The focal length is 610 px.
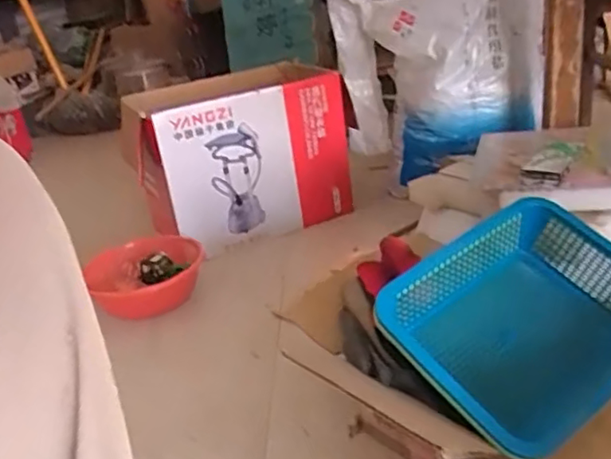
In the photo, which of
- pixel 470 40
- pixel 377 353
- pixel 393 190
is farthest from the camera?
pixel 393 190

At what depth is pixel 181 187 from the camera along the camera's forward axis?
1.27 metres

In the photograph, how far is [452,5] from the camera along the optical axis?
1.17m

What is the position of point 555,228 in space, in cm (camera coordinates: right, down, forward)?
(30.4, -0.2, 73.6)

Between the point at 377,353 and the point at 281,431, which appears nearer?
the point at 377,353

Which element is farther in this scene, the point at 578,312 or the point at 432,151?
the point at 432,151

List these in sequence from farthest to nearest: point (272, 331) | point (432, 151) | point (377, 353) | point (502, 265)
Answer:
1. point (432, 151)
2. point (272, 331)
3. point (502, 265)
4. point (377, 353)

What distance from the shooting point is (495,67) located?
4.115 ft

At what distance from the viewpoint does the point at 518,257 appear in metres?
0.76

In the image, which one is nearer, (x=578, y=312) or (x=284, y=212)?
(x=578, y=312)

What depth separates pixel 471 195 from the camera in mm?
993

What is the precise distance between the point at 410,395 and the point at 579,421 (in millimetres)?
158

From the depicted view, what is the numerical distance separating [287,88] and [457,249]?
0.71 m

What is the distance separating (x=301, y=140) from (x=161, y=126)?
30.8 cm

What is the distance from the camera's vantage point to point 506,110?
1245 millimetres

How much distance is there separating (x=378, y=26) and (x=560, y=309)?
802 mm

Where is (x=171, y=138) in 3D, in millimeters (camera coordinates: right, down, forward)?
(-267, -182, 1208)

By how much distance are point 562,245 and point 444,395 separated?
27.3cm

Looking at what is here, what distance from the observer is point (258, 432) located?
0.79m

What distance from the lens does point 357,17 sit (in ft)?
4.34

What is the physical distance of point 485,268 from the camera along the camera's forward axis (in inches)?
29.00

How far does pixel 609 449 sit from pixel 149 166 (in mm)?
1089

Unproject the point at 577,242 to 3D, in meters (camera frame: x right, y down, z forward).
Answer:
(0.322, 0.016, 0.717)
